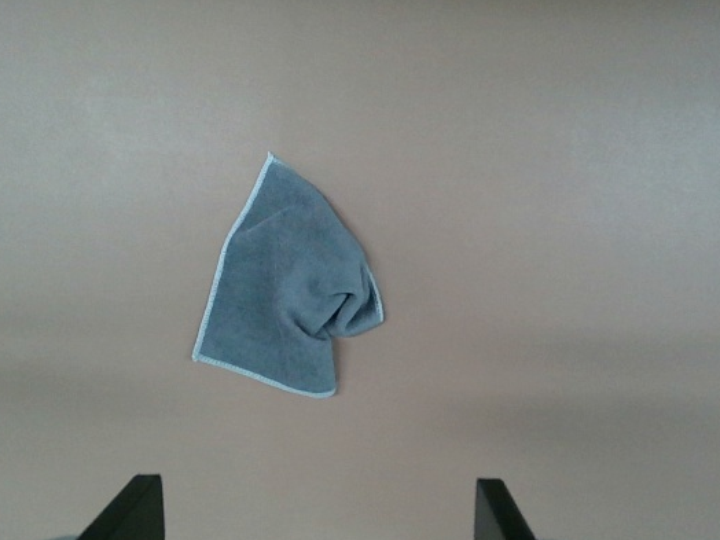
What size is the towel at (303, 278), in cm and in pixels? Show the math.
Real size ~ 20.0 cm
Endpoints: (270, 383), (328, 204)
Size in pixels = sqrt((328 - 270)**2 + (383 - 204)**2) = 188 px
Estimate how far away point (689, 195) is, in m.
0.530
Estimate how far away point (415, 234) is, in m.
0.546
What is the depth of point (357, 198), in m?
0.542
